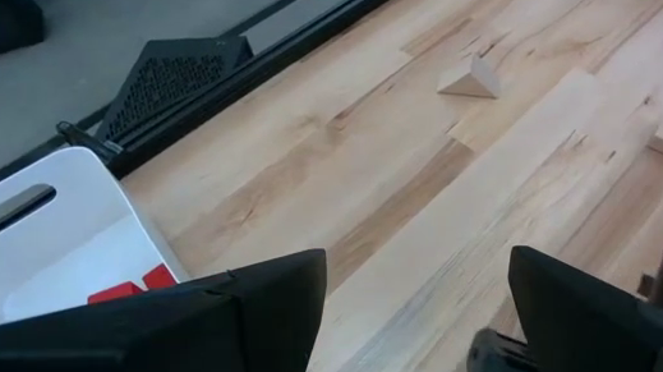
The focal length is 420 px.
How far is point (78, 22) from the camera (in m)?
2.069
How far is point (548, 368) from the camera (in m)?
0.086
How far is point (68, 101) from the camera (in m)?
1.744
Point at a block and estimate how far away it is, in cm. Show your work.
Location: (469, 79)
Edges: (444, 73), (498, 78)
Apparent size = √((498 − 444)² + (78 − 73)²) = 54 px
Physical size ≈ 5.2 cm
Distance from the camera = focal length × physical size / apparent size = 420 × 5.2 / 54 = 40.4 cm
